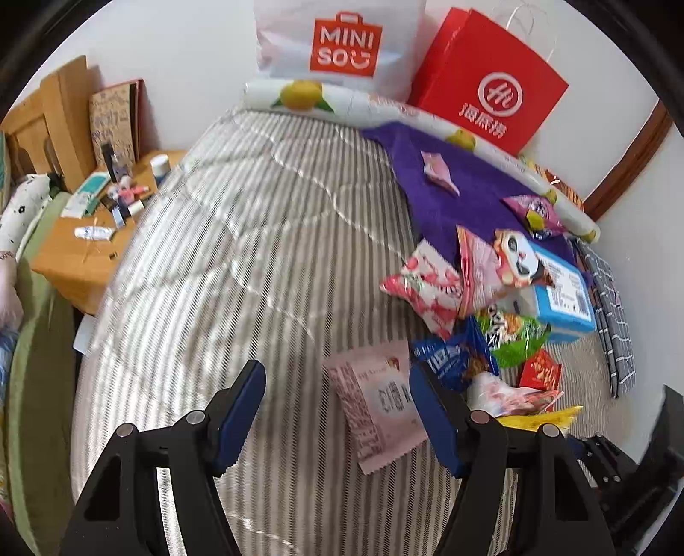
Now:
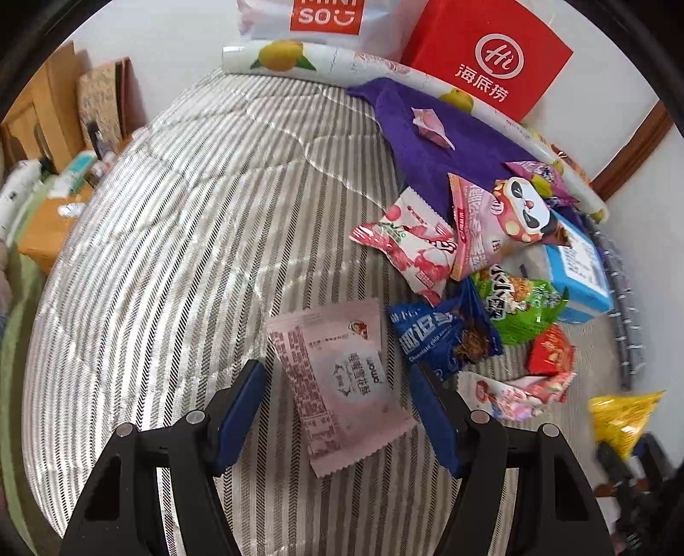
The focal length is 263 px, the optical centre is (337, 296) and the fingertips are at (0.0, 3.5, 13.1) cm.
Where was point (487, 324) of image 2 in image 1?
[487, 352]
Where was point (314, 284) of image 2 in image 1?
[354, 327]
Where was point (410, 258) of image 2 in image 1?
[427, 303]
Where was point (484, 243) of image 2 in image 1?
[485, 289]
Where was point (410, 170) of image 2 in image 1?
[424, 224]
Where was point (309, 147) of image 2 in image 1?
[336, 198]
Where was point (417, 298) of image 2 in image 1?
[432, 335]
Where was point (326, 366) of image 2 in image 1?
[372, 392]
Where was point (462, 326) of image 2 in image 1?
[468, 356]
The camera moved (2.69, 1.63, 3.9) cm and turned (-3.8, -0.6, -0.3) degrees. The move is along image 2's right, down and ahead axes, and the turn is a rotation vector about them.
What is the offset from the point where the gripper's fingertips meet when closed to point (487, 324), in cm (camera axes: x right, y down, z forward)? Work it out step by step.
Match in image 1: (487, 352)
Lens distortion: too large to triangulate
Estimated depth ≈ 13.6 cm
Right of the camera ≈ 8.8 cm
Down from the camera ≈ 1.6 cm
Offset = (right, down, depth) - fingertips = (8.8, 1.6, 13.6) - (0.0, 3.5, 13.1) = (8.8, -1.9, 0.5) cm
Between the fingers? no
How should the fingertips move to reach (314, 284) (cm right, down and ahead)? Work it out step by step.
Match in image 1: (354, 327)
Lens distortion: small
With the camera's turn undone = (354, 327) rotated by (3.8, 0.6, 0.3) degrees = (357, 310)
Parallax in x = 357 - 314 = 43 px
Pixels from centre = 357 - 337 = 20 px
Depth = (focal length · move right - pixels from centre · move ahead) / parallax = (263 · 2.69 - 20 · 3.9) / 43 = (707.47 - 78) / 43 = 629.47 / 43 = 14.6 cm
Right of the camera = (x - centre x) · depth / focal length = (314 - 337) · 14.6 / 263 = -1.3 cm
Down from the camera = (y - centre y) · depth / focal length = (284 - 296) · 14.6 / 263 = -0.7 cm
Offset = (right, down, depth) - fingertips = (-1.3, -0.7, 14.6) - (0.0, 3.5, 13.1) = (-1.3, -4.2, 1.5) cm
Between the fingers? no
